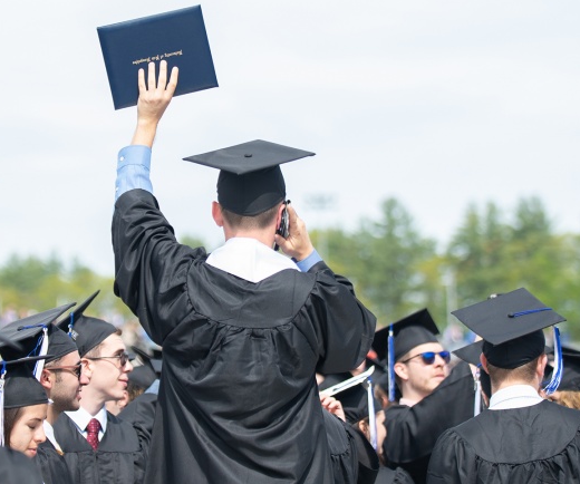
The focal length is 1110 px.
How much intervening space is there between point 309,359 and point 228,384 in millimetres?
322

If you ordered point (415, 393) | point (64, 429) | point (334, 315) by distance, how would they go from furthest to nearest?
point (415, 393) → point (64, 429) → point (334, 315)

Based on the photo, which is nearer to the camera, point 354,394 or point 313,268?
point 313,268

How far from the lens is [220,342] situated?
399 centimetres

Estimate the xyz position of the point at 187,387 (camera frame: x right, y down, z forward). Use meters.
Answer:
(-0.37, 0.53, 4.02)

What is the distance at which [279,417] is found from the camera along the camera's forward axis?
4.03m

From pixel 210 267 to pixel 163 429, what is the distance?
25.0 inches

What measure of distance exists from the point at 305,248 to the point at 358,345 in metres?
0.48

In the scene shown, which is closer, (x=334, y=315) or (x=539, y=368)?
(x=334, y=315)

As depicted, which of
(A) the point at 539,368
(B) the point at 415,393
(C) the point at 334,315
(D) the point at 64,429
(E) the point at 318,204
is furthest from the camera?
(E) the point at 318,204

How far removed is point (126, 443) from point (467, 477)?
205cm

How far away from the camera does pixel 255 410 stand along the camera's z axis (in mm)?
3982

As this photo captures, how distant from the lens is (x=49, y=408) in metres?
5.55

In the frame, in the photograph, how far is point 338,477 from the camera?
179 inches

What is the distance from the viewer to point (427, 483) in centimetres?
483

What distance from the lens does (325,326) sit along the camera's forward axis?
408 cm

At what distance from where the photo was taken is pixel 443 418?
6.25 metres

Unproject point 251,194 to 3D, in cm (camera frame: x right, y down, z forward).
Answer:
(-15, -18, 421)

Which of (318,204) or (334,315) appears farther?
(318,204)

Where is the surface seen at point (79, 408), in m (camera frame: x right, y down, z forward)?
(-1.15, 0.91, 6.03)

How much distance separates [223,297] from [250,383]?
0.33 meters

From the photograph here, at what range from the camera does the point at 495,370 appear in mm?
4895

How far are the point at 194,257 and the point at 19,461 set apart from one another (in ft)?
4.34
